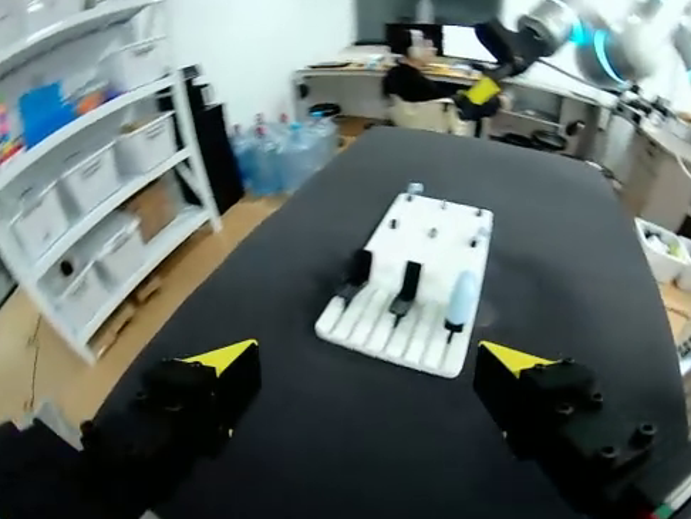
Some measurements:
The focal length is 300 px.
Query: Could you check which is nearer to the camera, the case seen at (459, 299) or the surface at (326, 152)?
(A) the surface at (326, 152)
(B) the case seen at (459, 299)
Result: B
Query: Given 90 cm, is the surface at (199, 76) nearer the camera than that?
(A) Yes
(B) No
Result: B
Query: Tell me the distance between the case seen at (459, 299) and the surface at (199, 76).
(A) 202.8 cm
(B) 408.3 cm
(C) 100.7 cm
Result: A
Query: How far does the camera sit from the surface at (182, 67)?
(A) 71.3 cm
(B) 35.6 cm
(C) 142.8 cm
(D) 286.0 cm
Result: C
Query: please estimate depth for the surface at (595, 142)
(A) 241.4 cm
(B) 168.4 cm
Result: B
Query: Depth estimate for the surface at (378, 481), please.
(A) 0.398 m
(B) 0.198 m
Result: B
